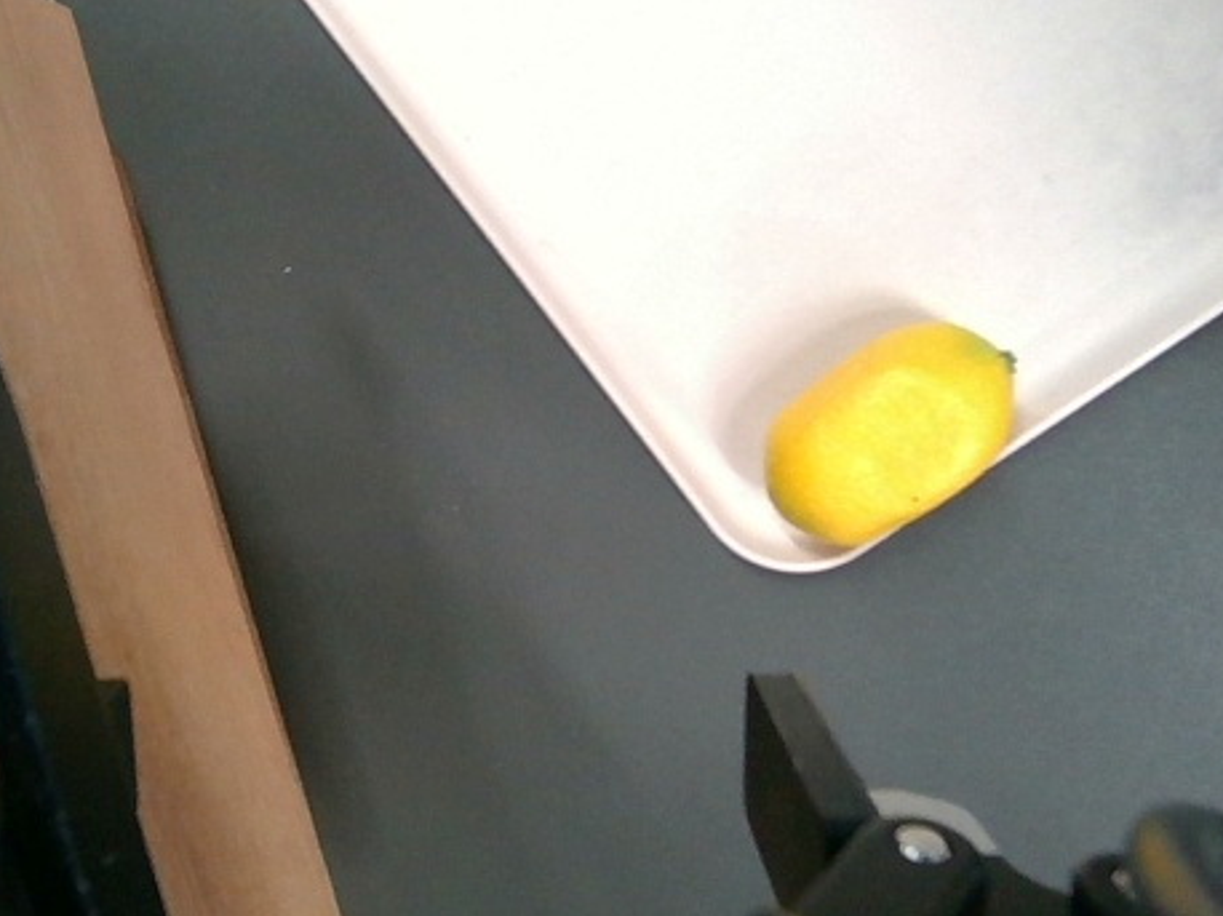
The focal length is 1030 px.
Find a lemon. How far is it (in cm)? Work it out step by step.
Pixel: (901, 425)
Opposite edges: (780, 511), (1002, 353)
Size in pixels = sqrt((1002 - 780)^2 + (511 - 353)^2) = 272 px
True size ≈ 8.1 cm
Depth = focal length * true size / size in pixels = 1030 * 8.1 / 272 = 30.7 cm
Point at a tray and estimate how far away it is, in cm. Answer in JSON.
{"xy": [807, 25], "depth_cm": 33.9}
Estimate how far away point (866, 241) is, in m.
0.341
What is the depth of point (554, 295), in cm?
36.5
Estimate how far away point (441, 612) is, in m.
0.390
